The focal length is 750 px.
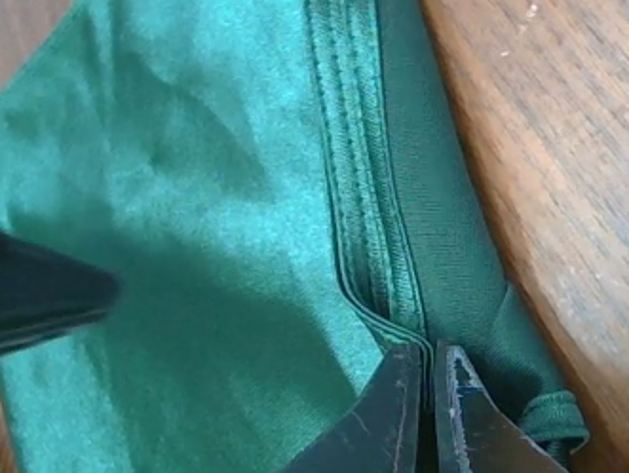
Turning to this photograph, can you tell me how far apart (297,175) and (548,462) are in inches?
4.90

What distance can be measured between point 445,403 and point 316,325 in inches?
3.24

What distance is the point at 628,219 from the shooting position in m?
0.132

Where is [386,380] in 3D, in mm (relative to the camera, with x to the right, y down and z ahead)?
(12, 23, 119)

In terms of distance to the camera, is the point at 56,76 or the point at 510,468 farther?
the point at 56,76

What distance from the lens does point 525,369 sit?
139 millimetres

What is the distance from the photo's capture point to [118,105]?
0.885ft

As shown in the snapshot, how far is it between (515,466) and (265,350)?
0.411ft

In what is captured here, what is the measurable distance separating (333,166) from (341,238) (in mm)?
18

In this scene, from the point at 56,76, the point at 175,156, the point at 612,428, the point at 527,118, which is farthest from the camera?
the point at 56,76

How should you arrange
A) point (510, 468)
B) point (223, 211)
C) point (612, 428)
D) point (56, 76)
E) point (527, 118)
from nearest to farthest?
1. point (510, 468)
2. point (612, 428)
3. point (527, 118)
4. point (223, 211)
5. point (56, 76)

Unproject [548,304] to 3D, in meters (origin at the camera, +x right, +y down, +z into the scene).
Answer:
(0.046, 0.013, 0.143)

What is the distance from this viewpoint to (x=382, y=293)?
0.165 meters

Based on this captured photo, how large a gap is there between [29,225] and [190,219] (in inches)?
4.51

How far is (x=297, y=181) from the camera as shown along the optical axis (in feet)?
0.641

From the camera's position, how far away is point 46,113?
1.022ft

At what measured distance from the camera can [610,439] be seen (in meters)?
0.130

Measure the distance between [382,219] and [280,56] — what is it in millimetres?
63

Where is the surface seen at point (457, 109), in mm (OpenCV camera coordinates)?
(32, -28, 165)

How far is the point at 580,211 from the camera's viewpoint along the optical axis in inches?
5.49

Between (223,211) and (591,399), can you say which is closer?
(591,399)

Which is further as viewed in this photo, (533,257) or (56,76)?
(56,76)

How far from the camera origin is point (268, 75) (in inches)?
8.20
